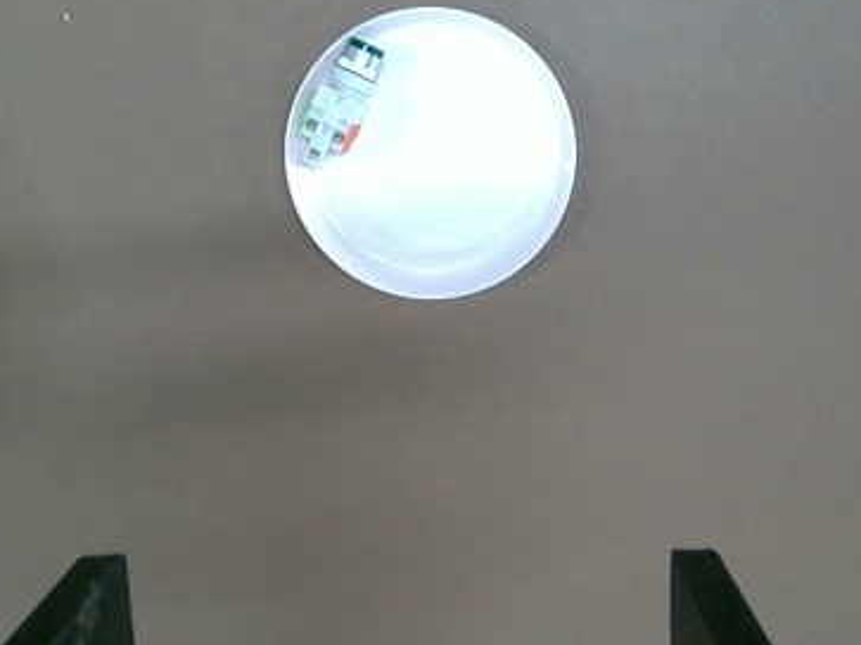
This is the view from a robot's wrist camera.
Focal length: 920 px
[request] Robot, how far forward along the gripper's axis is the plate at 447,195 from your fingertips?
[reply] about 441 mm
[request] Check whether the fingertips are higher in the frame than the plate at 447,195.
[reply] no
